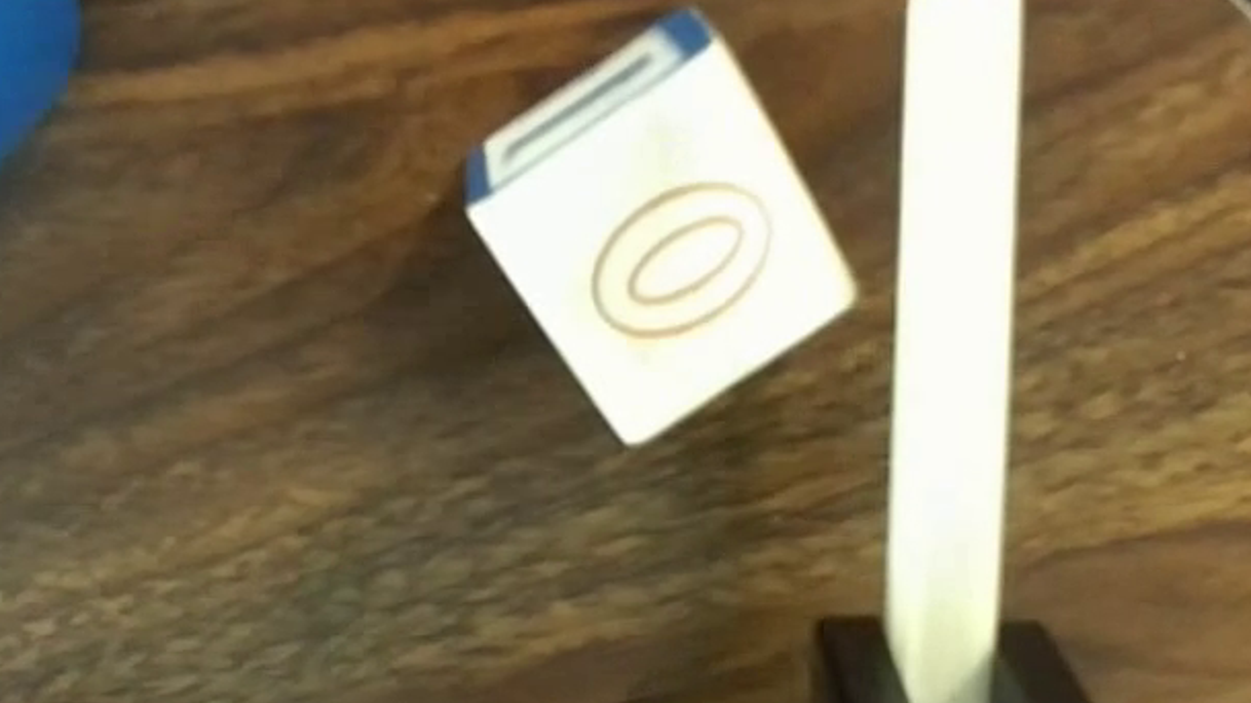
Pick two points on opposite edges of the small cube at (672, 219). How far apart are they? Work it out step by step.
True size ≈ 3.0 cm
Endpoints: (532, 314), (783, 146)
Size in pixels = √((783 - 532)² + (314 - 146)²) = 302 px
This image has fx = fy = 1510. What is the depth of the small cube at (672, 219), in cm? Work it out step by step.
Depth = focal length × true size / size in pixels = 1510 × 3.0 / 302 = 15.0 cm
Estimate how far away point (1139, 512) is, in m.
0.208
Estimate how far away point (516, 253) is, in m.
0.149
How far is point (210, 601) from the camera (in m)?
0.192
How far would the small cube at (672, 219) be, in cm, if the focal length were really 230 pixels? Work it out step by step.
Depth = focal length × true size / size in pixels = 230 × 3.0 / 302 = 2.3 cm
